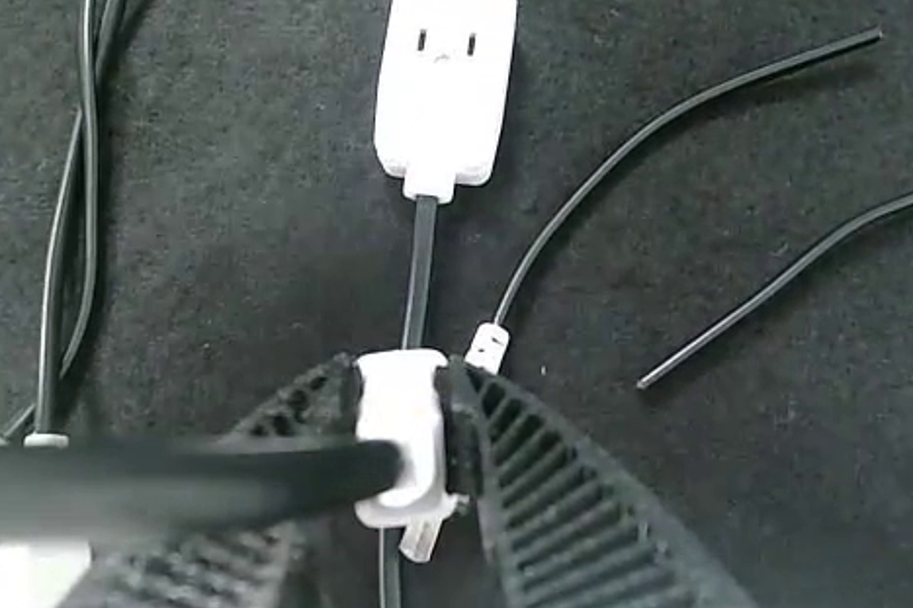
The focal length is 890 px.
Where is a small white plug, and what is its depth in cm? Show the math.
Position in the image: (452, 18)
Edge pixels: (379, 77), (507, 93)
Apparent size = sqrt((507 - 379)**2 + (93 - 77)**2) = 129 px
True size ~ 3.0 cm
Depth = focal length * true size / apparent size = 890 * 3.0 / 129 = 20.7 cm
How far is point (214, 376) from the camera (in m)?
0.20
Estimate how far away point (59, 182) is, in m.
0.22
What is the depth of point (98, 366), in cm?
20.7
